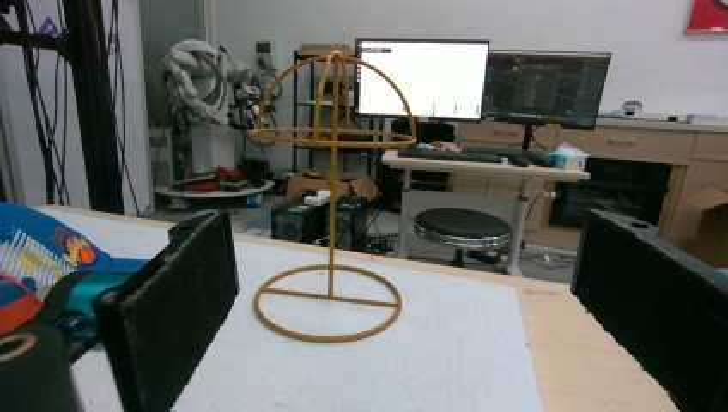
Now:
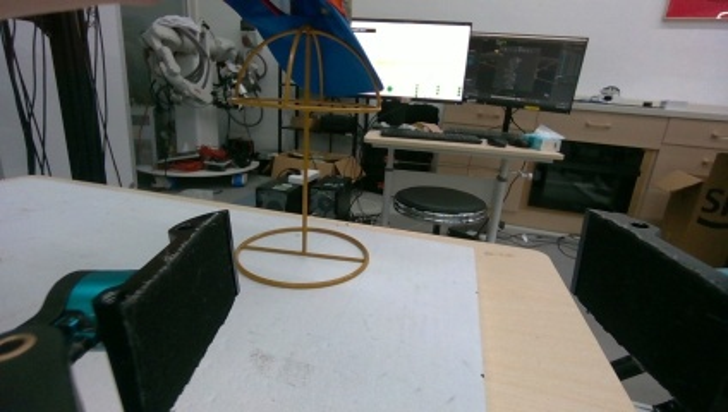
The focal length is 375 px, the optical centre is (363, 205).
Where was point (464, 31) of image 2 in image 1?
[482, 49]
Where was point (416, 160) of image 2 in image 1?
[433, 179]
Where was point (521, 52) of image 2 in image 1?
[540, 69]
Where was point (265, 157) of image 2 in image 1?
[280, 176]
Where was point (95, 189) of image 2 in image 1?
[112, 221]
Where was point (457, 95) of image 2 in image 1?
[475, 113]
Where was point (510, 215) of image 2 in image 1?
[531, 234]
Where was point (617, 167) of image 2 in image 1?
[641, 183]
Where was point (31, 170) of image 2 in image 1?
[50, 198]
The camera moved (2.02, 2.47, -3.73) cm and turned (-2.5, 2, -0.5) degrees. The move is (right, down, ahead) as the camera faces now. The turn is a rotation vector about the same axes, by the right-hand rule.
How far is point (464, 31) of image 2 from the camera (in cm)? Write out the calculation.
Same point in image 1: (482, 49)
Lens distortion: small
Corrected for the turn = (482, 49) rotated by (2.5, -2, 0.5) degrees = (471, 32)
Shift in x = 471 − 464 = 7 px, too small to triangulate
Depth by eye ≈ 167.2 cm
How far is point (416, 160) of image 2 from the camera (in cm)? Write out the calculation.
Same point in image 1: (433, 179)
Lens distortion: small
Corrected for the turn = (433, 179) rotated by (2.5, -2, 0.5) degrees = (420, 163)
Shift in x = 420 − 416 = 4 px, too small to triangulate
Depth by eye ≈ 278.8 cm
